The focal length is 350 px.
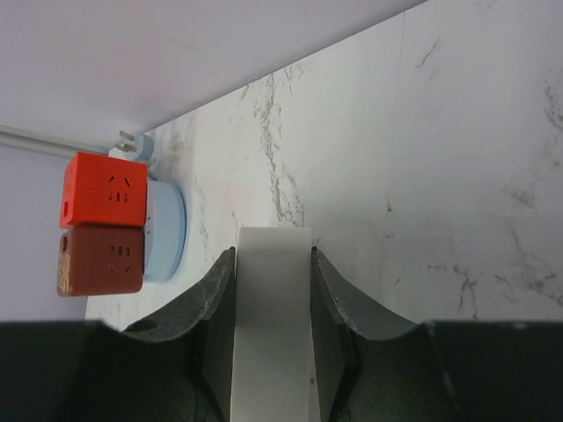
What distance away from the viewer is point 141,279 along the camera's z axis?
301 mm

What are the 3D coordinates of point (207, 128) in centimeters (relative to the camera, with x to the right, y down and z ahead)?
(-6.5, -7.4, 30.7)

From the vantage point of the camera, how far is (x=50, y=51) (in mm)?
247

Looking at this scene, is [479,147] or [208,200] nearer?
[479,147]

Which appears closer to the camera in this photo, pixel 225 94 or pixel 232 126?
pixel 232 126

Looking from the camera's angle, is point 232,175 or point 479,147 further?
point 232,175

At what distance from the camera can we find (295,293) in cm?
13.6

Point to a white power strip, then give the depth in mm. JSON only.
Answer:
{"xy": [273, 343], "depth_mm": 132}

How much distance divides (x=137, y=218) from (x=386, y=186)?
0.770 ft

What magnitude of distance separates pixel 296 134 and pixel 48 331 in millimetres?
188

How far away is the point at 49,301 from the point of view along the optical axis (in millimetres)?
606

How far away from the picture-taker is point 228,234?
0.255m

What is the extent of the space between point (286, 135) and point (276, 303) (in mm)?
117

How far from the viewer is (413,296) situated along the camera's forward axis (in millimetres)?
138

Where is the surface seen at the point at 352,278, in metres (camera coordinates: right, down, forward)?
(0.034, 0.031, 0.163)

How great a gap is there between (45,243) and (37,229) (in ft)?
0.091

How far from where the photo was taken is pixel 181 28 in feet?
0.649

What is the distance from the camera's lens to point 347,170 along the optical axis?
17.3 centimetres
